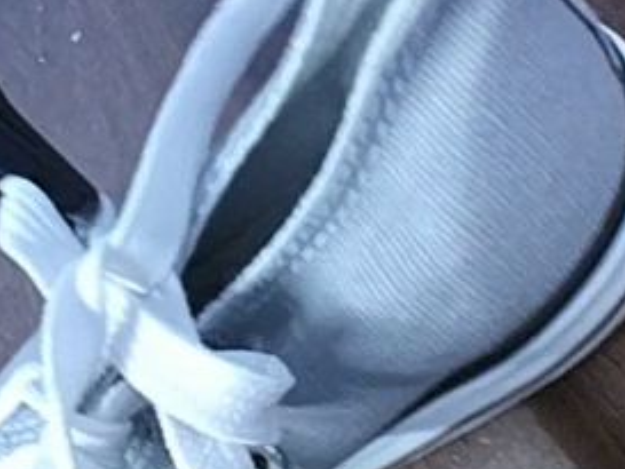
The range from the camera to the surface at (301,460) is 11.8 cm.
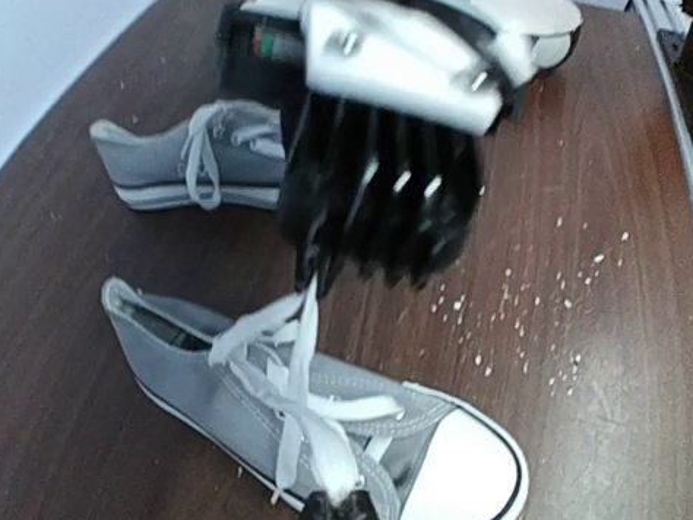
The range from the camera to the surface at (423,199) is 7.6 cm.
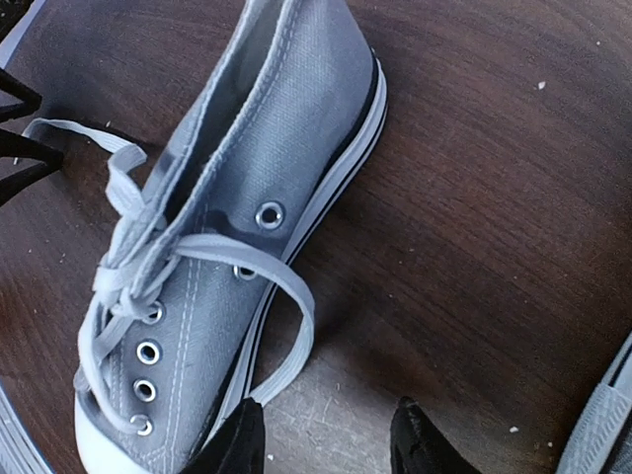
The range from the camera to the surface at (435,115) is 13.2 cm.
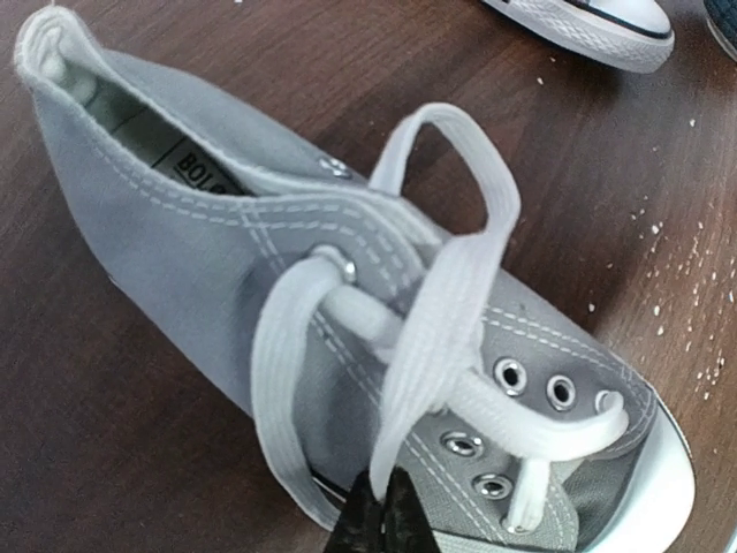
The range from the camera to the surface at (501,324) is 9.0 cm.
